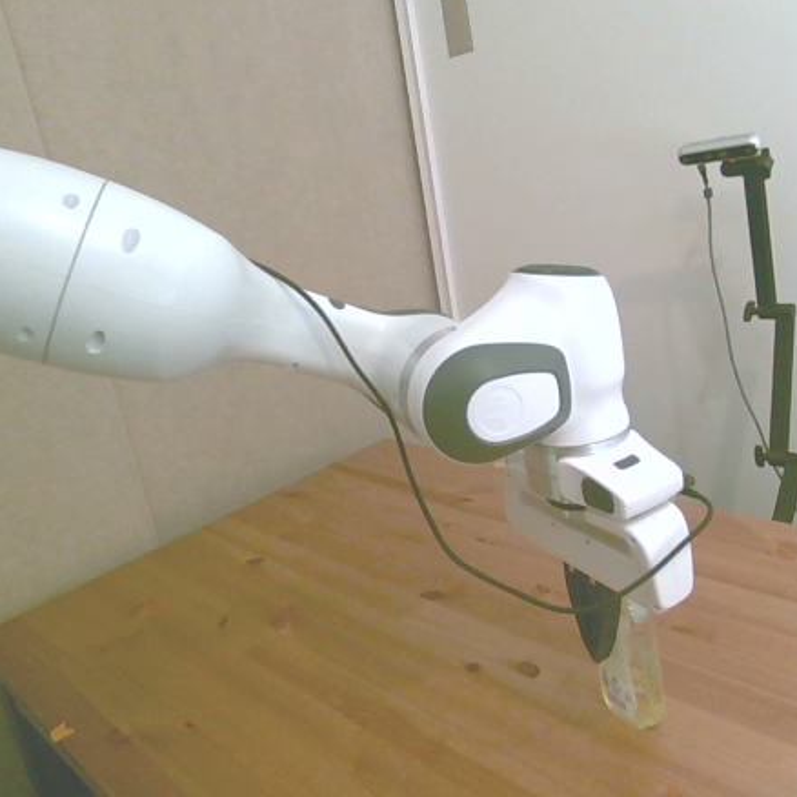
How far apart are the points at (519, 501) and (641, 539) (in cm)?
16.3
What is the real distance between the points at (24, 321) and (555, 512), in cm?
40.8
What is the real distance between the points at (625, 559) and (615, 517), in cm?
4.1
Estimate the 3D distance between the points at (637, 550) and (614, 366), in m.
0.135
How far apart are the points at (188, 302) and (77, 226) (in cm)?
6.3
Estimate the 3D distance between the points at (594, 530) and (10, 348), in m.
0.410
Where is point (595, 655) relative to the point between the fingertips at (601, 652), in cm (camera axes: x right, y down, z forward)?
-0.6, -0.1, -1.0
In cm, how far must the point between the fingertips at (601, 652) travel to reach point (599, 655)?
1.6
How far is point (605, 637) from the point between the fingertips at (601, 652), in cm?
2.8
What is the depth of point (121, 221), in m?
0.371
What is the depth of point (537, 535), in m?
0.636
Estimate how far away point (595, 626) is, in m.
0.610
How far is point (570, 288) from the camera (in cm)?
50.8
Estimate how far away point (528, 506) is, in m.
0.637
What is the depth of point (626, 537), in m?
0.535
